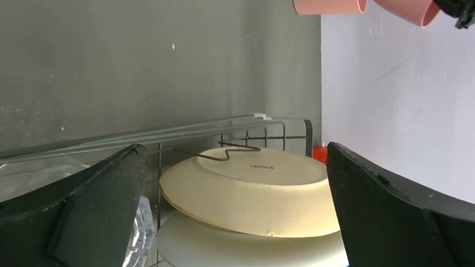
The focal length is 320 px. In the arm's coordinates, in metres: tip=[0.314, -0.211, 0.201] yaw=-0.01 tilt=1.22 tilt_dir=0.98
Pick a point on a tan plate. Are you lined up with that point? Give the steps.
Tan plate: at (269, 192)
Going straight down, the gripper lands at: (46, 138)
Offset right in the picture ~ 0.101 m
Offset up in the picture ~ -0.042 m
Picture right, in the arm's axes = (cos(yaw), sin(yaw)) = (cos(-0.01), sin(-0.01)) = (1.000, -0.010)
Picture up, in the arm's axes = (-sin(yaw), cos(yaw)) = (0.010, 1.000)
Move = offset right * picture right + offset up * picture up = 0.101 * (1.000, -0.010) + (-0.042) * (0.010, 1.000) = (0.101, -0.043) m
Target = tip + move = (0.314, -0.211) + (0.101, -0.043) = (0.415, -0.254) m
Distance to move = sqrt(0.101**2 + (-0.043)**2) = 0.110 m
Lined up (within 0.02 m)? 0.110 >= 0.02, so no
